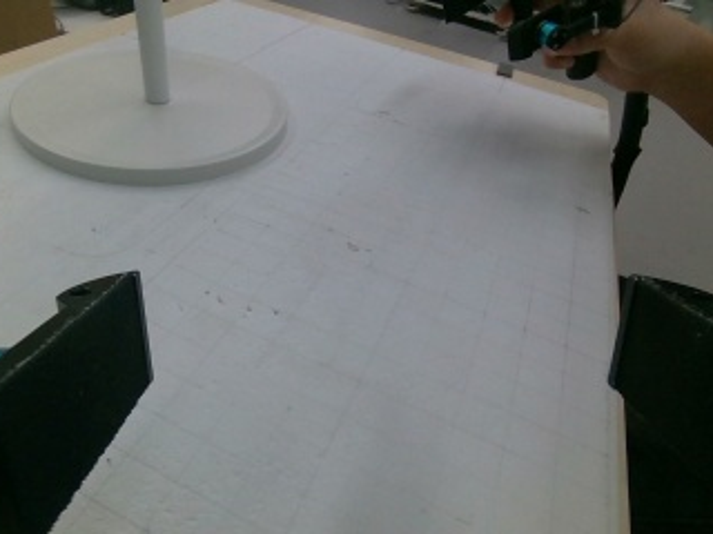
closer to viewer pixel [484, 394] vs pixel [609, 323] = pixel [484, 394]
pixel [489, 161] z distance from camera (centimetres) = 42.0
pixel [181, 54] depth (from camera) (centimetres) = 46.5
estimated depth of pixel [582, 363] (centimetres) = 26.8
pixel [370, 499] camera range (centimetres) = 19.1
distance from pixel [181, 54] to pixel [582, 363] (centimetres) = 44.2
